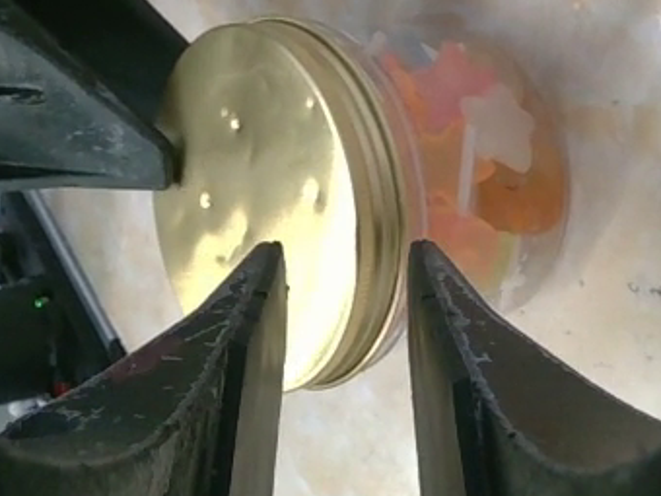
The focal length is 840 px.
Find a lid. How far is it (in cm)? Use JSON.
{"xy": [269, 121], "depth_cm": 17.7}
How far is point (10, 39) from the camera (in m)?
0.19
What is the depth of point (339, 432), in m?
0.28
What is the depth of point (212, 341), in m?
0.10
